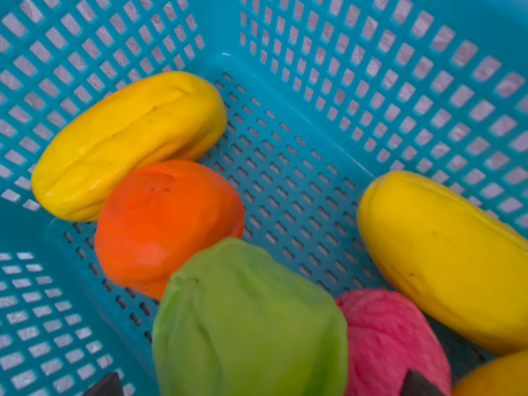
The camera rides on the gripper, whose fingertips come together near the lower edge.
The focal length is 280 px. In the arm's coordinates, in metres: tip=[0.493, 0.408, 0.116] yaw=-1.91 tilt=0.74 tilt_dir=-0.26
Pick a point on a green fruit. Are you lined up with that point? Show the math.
Green fruit: at (247, 352)
Where the gripper would land if lowered straight down: (256, 388)
Error right in the image ≈ -0.001 m
Error up in the image ≈ 0.012 m
Image right, in the arm's axes = (cos(yaw), sin(yaw)) = (cos(-1.91), sin(-1.91)) = (-0.333, -0.943)
Image up, in the arm's axes = (-sin(yaw), cos(yaw)) = (0.943, -0.333)
Move = error right · image right + error up · image up = -0.001 · (-0.333, -0.943) + 0.012 · (0.943, -0.333) = (0.012, -0.003) m
New position = tip + move = (0.493, 0.408) + (0.012, -0.003) = (0.505, 0.405) m
Distance to move = √(0.012² + (-0.003)²) = 0.012 m
Lined up (within 0.02 m)? 0.012 < 0.02, so yes
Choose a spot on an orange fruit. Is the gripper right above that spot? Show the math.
Orange fruit: at (168, 225)
Where the gripper would land if lowered straight down: (256, 388)
Error right in the image ≈ -0.041 m
Error up in the image ≈ 0.057 m
Image right, in the arm's axes = (cos(yaw), sin(yaw)) = (cos(-1.91), sin(-1.91)) = (-0.333, -0.943)
Image up, in the arm's axes = (-sin(yaw), cos(yaw)) = (0.943, -0.333)
Move = error right · image right + error up · image up = -0.041 · (-0.333, -0.943) + 0.057 · (0.943, -0.333) = (0.067, 0.020) m
New position = tip + move = (0.493, 0.408) + (0.067, 0.020) = (0.560, 0.428) m
Distance to move = √(0.067² + 0.020²) = 0.070 m
Lined up (within 0.02 m)? 0.070 ≥ 0.02, so no
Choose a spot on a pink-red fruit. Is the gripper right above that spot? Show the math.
Pink-red fruit: at (386, 356)
Where the gripper would land if lowered straight down: (256, 388)
Error right in the image ≈ 0.052 m
Error up in the image ≈ 0.006 m
Image right, in the arm's axes = (cos(yaw), sin(yaw)) = (cos(-1.91), sin(-1.91)) = (-0.333, -0.943)
Image up, in the arm's axes = (-sin(yaw), cos(yaw)) = (0.943, -0.333)
Move = error right · image right + error up · image up = 0.052 · (-0.333, -0.943) + 0.006 · (0.943, -0.333) = (-0.012, -0.051) m
New position = tip + move = (0.493, 0.408) + (-0.012, -0.051) = (0.481, 0.357) m
Distance to move = √((-0.012)² + (-0.051)²) = 0.052 m
Lined up (within 0.02 m)? 0.052 ≥ 0.02, so no
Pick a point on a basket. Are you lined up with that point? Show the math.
Basket: at (421, 90)
Where the gripper would land if lowered straight down: (256, 388)
Error right in the image ≈ 0.077 m
Error up in the image ≈ 0.117 m
Image right, in the arm's axes = (cos(yaw), sin(yaw)) = (cos(-1.91), sin(-1.91)) = (-0.333, -0.943)
Image up, in the arm's axes = (-sin(yaw), cos(yaw)) = (0.943, -0.333)
Move = error right · image right + error up · image up = 0.077 · (-0.333, -0.943) + 0.117 · (0.943, -0.333) = (0.085, -0.112) m
New position = tip + move = (0.493, 0.408) + (0.085, -0.112) = (0.578, 0.296) m
Distance to move = √(0.085² + (-0.112)²) = 0.141 m
Lined up (within 0.02 m)? 0.141 ≥ 0.02, so no
